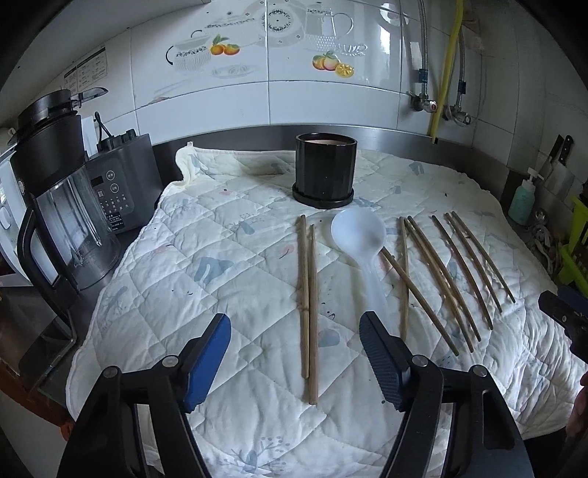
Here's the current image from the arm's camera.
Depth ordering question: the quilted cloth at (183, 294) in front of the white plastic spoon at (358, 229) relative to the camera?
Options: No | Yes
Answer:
Yes
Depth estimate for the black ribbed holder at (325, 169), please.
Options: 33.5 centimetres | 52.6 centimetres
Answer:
33.5 centimetres
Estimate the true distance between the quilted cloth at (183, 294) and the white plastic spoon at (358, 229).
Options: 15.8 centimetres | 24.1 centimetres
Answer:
24.1 centimetres
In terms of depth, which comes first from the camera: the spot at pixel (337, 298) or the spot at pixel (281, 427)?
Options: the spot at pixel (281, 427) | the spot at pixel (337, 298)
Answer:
the spot at pixel (281, 427)
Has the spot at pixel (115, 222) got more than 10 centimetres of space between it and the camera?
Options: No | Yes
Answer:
Yes
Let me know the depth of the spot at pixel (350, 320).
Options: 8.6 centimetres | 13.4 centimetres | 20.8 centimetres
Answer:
20.8 centimetres
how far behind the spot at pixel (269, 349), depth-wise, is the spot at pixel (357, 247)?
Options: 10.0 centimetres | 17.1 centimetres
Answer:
10.0 centimetres
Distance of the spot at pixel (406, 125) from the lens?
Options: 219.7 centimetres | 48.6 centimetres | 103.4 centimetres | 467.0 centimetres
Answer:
48.6 centimetres
